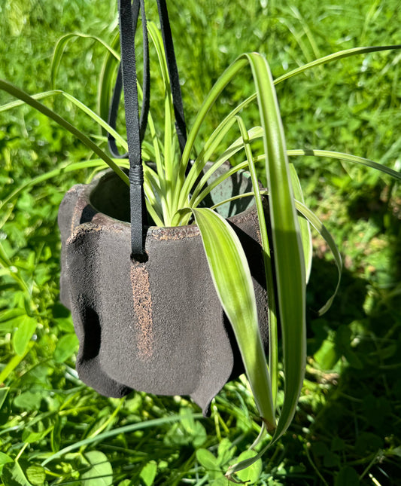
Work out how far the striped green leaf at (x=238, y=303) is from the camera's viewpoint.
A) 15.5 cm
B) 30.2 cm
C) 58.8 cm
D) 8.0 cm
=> B
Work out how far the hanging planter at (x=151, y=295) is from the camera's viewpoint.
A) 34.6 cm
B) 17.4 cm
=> A
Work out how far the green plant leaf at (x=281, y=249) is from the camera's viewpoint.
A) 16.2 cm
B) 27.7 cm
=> B
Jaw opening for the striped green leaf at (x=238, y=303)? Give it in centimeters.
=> 1.5 cm
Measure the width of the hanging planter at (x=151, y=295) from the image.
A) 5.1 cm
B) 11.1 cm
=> B
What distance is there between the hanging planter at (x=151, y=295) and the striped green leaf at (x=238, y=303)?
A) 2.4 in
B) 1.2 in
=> A
